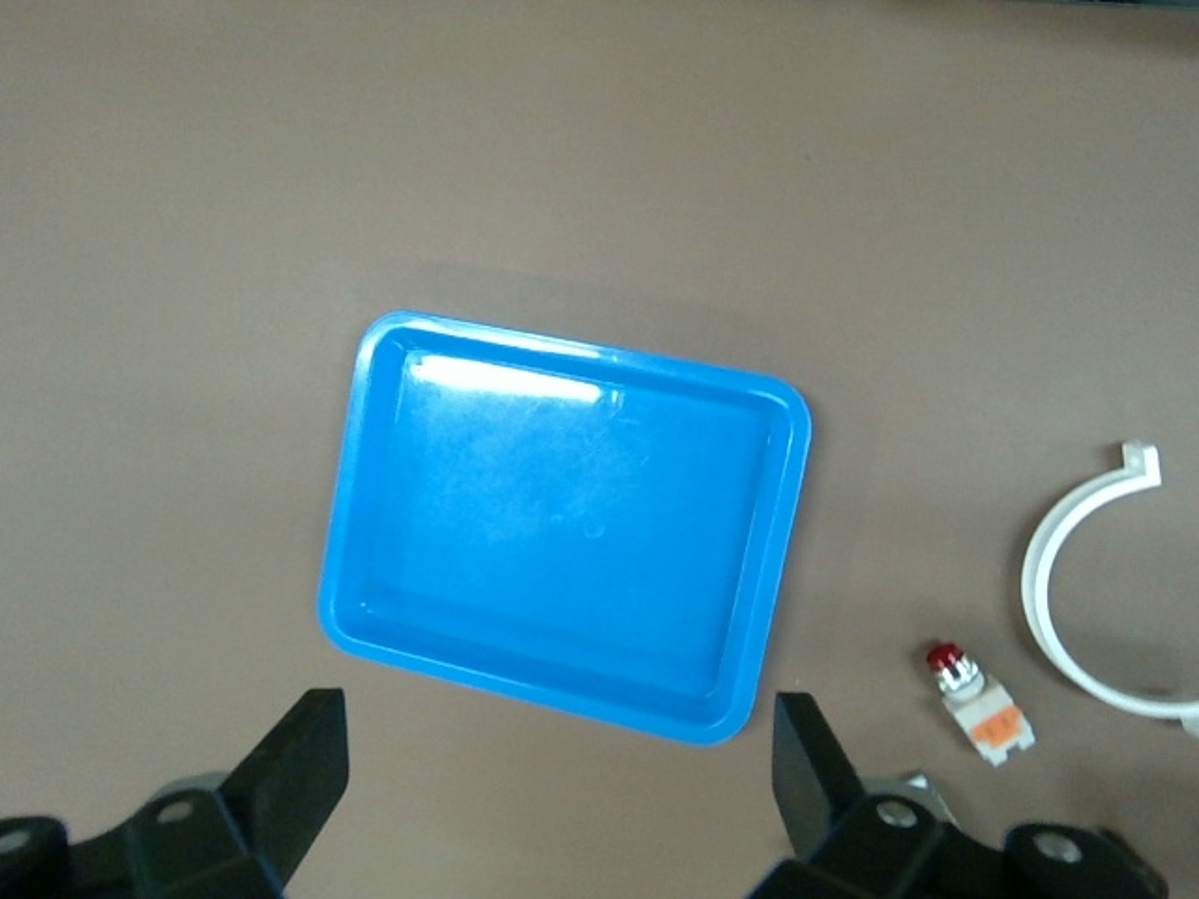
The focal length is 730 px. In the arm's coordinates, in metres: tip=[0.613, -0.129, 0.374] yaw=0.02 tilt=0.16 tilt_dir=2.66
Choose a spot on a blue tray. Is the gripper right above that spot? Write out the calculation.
Blue tray: at (564, 514)
Spot straight below the gripper: (666, 536)
Offset right in the picture ≈ -0.077 m
Offset up in the picture ≈ 0.017 m
Picture right, in the arm's axes = (cos(yaw), sin(yaw)) = (cos(0.02), sin(0.02)) = (1.000, 0.020)
Picture up, in the arm's axes = (-sin(yaw), cos(yaw)) = (-0.020, 1.000)
Move = offset right × picture right + offset up × picture up = -0.077 × (1.000, 0.020) + 0.017 × (-0.020, 1.000) = (-0.077, 0.015) m
Target = tip + move = (0.613, -0.129) + (-0.077, 0.015) = (0.536, -0.114) m
Distance to move = √((-0.077)² + 0.015²) = 0.078 m
Lined up (within 0.02 m)? 0.078 ≥ 0.02, so no
